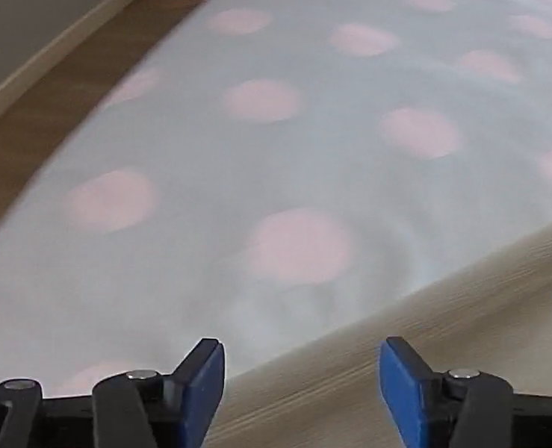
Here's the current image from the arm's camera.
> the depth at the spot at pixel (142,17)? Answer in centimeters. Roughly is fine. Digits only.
170
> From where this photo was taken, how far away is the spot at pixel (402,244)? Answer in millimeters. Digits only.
389
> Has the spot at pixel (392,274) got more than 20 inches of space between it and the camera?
No
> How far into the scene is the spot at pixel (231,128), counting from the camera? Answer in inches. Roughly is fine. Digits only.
19
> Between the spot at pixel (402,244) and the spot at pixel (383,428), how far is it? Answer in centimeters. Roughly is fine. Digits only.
15
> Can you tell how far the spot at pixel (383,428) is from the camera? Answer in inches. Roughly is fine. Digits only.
11
